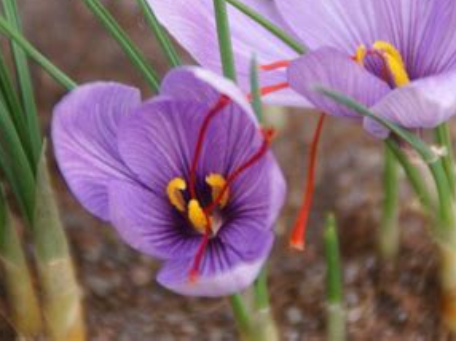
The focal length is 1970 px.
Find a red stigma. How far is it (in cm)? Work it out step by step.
Location: (217, 201)
Edge pixels: (188, 281), (268, 128)
Apparent size = sqrt((268 - 188)^2 + (281 - 128)^2) = 173 px
True size ≈ 2.5 cm
Distance = focal length * true size / apparent size = 1970 * 2.5 / 173 = 28.5 cm
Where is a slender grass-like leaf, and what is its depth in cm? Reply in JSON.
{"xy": [94, 7], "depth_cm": 31.0}
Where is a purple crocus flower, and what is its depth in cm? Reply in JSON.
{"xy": [348, 7], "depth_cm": 31.5}
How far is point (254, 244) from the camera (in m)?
0.290
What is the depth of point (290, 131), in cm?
43.1
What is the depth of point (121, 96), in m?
0.298
